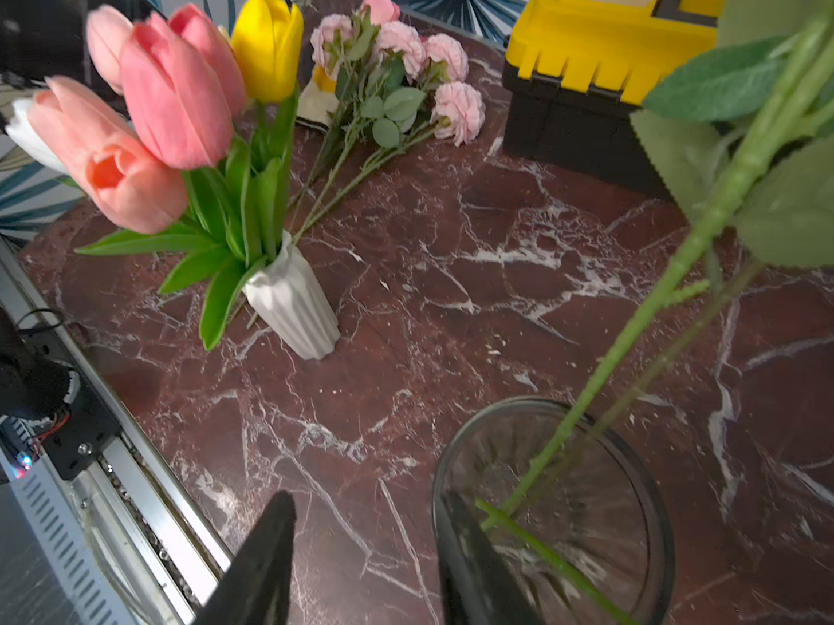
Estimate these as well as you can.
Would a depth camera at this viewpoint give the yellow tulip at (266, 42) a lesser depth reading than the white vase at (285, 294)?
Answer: Yes.
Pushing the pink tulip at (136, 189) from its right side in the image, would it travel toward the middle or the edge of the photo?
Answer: The edge.
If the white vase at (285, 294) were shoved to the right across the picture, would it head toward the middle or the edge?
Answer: The middle.
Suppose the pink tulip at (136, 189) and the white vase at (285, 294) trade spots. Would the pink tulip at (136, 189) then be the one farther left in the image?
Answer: No.
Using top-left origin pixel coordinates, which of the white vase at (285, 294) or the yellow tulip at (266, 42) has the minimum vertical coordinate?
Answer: The yellow tulip.
